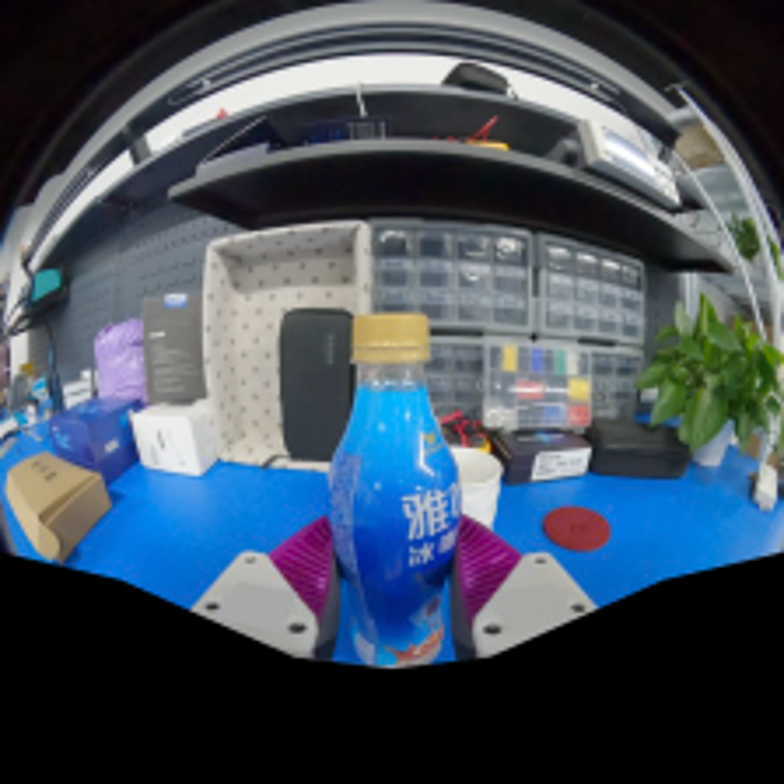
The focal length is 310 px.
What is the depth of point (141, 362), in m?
0.43
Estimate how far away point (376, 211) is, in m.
0.55
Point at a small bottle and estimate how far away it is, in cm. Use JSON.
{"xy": [393, 474], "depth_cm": 9.2}
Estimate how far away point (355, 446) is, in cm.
9.9
